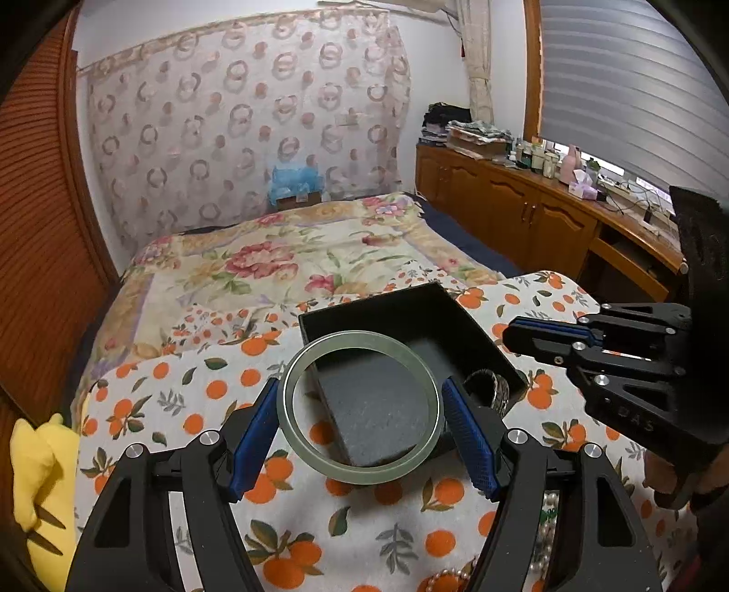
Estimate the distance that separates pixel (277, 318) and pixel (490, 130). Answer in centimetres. Roughly 162.4cm
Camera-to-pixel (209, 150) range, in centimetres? Roughly 140.8cm
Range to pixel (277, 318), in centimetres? Roughly 64.6cm
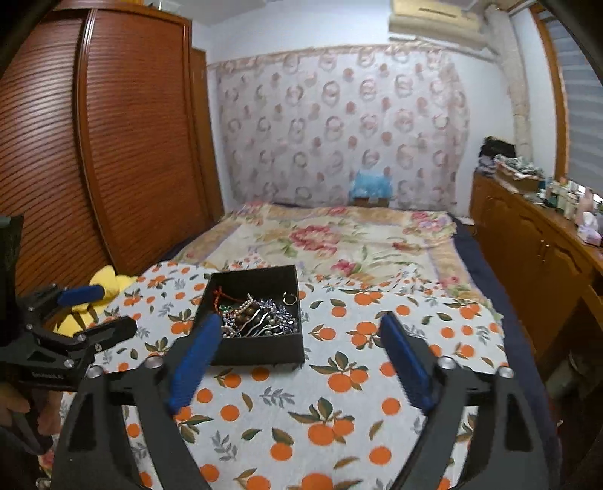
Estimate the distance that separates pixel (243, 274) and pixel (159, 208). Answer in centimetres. Roughly 93.6cm
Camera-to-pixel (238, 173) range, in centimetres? Roughly 220.4cm
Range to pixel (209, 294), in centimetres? Roughly 30.3cm
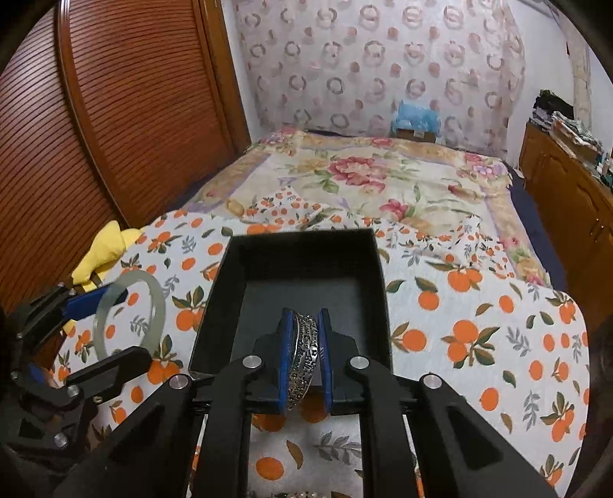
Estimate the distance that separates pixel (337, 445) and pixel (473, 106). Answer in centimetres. Roughly 205.8cm
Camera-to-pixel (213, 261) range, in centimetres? Roughly 27.2cm
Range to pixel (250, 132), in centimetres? Roughly 208.0cm
